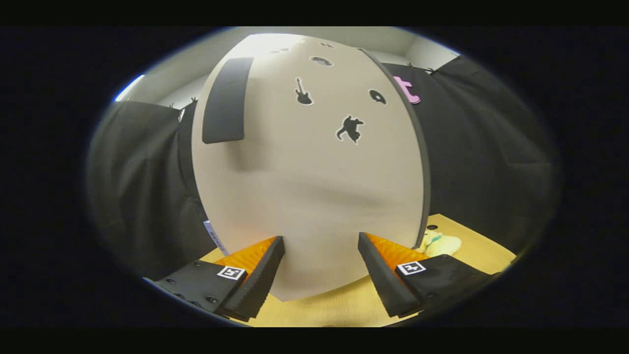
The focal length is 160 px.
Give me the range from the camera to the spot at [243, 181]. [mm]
141 mm
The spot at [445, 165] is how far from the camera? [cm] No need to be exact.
74 cm
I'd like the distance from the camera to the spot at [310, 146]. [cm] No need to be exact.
16 cm
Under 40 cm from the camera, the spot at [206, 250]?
No
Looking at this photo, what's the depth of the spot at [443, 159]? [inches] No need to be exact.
29 in
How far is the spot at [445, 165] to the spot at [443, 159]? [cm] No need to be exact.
5 cm
